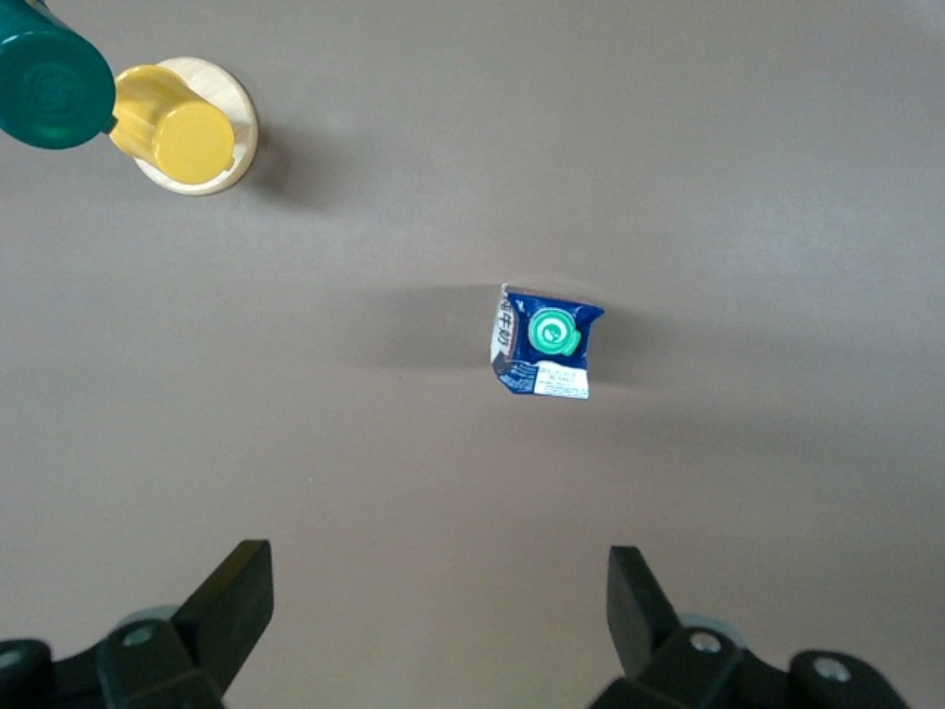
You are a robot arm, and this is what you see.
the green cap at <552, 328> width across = 3.8 cm
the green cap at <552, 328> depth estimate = 45.3 cm
